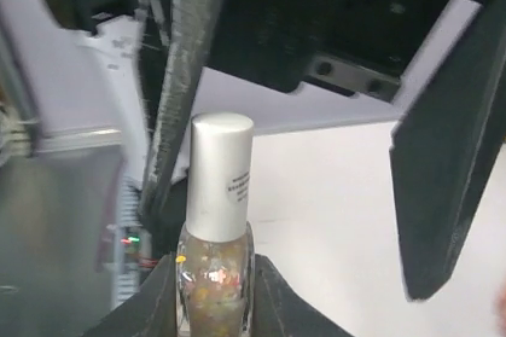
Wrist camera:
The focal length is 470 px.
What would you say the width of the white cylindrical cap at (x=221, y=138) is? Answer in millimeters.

Around 15 mm

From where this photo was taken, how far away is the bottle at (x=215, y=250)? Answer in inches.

Around 4.6 in

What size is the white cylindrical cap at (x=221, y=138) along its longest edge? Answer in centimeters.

Around 3.2 cm

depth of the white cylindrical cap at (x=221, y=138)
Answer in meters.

Around 0.110 m

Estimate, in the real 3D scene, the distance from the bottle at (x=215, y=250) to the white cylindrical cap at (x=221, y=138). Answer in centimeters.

Around 2.8 cm

